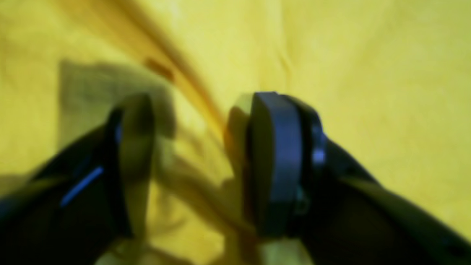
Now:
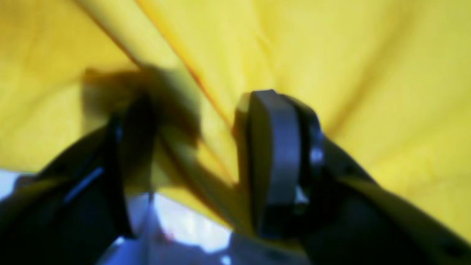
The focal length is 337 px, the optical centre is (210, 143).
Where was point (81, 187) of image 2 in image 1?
on the gripper
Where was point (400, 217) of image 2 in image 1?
on the gripper
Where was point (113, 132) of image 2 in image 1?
on the gripper
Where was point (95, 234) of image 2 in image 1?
on the gripper
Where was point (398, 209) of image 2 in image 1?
on the gripper
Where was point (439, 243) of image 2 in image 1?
on the gripper
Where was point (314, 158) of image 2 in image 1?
on the gripper
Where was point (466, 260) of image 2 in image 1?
on the gripper
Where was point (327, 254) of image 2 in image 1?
on the gripper
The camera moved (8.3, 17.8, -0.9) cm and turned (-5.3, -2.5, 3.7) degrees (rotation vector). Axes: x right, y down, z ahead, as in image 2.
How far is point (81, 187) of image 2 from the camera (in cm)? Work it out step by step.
Match in image 1: it moves with the camera, so can't triangulate
Depth by eye ≈ 7.9 cm
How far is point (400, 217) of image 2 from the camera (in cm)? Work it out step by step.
Match in image 1: it moves with the camera, so can't triangulate
Depth by eye ≈ 6.5 cm
